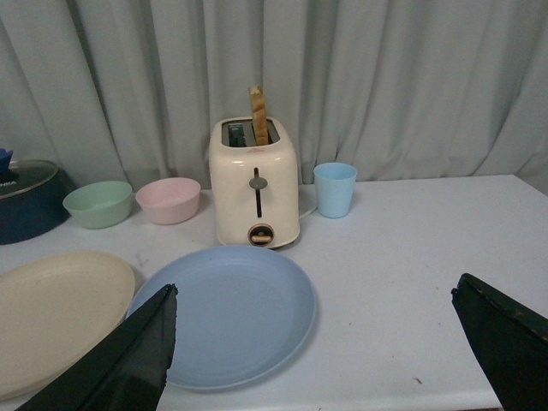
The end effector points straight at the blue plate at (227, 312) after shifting 69 millimeters left and 261 millimeters down.
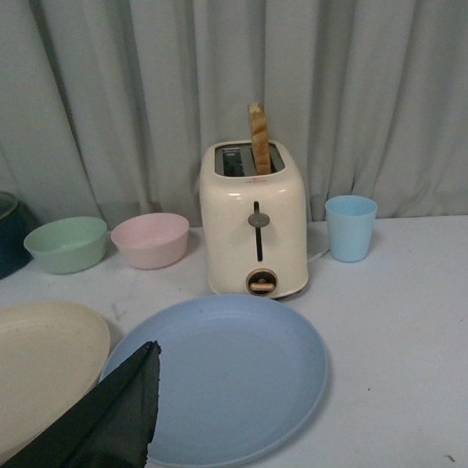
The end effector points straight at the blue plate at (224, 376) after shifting 64 millimeters left and 260 millimeters down.
